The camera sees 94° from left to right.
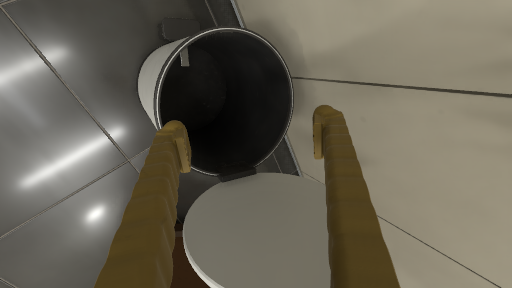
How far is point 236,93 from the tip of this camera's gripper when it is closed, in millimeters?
448

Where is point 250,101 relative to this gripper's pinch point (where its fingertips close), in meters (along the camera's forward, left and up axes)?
(0.359, 0.008, 0.094)

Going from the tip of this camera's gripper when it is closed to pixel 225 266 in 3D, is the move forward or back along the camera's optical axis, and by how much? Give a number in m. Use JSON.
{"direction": "forward", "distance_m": 0.024}

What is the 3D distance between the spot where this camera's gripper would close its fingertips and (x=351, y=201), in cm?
14.4

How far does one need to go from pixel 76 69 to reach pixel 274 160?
0.653 meters

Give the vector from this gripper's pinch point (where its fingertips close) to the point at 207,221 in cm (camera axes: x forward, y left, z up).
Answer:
(8.9, 6.0, -11.5)

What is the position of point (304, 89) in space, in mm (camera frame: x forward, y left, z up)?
(516, -104, 117)

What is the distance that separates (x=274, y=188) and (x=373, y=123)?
20.1 cm

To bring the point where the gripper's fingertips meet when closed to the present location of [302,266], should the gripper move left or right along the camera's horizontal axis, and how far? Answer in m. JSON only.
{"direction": "right", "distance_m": 0.056}

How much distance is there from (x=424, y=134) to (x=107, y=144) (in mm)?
692

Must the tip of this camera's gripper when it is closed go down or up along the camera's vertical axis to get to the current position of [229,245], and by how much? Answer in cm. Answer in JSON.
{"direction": "down", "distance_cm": 13.1}

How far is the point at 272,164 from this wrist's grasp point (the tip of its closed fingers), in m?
0.698

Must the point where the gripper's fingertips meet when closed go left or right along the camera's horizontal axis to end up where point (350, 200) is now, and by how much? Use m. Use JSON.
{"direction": "right", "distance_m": 0.046}

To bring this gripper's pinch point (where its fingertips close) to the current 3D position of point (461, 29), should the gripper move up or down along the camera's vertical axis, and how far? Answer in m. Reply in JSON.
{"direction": "up", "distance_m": 0.103}

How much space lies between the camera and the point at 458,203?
358 millimetres

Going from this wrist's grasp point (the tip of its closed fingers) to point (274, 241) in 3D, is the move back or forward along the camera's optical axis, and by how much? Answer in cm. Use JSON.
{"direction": "forward", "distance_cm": 5.9}

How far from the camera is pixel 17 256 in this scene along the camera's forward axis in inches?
23.74

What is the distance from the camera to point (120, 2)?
0.561 metres

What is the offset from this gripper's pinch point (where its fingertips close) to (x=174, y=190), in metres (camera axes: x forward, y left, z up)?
(-0.081, 0.046, -0.040)

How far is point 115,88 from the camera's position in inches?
23.77
